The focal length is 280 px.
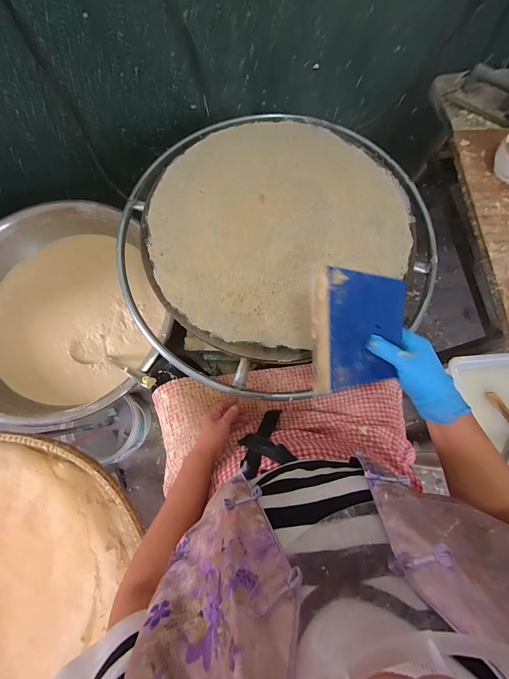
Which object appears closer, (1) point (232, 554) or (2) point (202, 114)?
(1) point (232, 554)

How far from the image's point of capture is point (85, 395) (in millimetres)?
765

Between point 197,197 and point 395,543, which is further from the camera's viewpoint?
point 197,197

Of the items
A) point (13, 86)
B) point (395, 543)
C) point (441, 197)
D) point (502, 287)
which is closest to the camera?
point (395, 543)

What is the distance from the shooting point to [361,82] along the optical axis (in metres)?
0.827

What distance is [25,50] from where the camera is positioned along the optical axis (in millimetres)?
626

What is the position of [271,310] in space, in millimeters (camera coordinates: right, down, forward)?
(34, -57, 554)

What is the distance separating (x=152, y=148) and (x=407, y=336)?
970mm

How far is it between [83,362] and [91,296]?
0.654 ft

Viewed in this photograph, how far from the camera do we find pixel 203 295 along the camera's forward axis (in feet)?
1.849

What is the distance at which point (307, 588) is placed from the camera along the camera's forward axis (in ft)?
0.671

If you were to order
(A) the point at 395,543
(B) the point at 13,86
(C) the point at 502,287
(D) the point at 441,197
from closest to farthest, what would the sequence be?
1. (A) the point at 395,543
2. (C) the point at 502,287
3. (B) the point at 13,86
4. (D) the point at 441,197

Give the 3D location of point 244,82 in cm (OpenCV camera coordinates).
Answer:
(-2.7, -71.3, 77.7)

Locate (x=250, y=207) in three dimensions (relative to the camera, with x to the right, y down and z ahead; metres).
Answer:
(-0.008, -0.291, 0.619)

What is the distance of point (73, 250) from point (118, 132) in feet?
1.259

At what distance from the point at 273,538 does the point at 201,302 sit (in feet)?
1.370

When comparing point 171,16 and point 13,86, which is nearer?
point 171,16

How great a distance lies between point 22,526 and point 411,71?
1.516 metres

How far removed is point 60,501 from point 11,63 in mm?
994

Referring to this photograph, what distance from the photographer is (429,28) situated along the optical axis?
2.364 ft

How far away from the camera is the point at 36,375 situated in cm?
76.8

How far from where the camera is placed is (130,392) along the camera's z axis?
0.914 metres

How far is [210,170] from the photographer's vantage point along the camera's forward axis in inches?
25.08
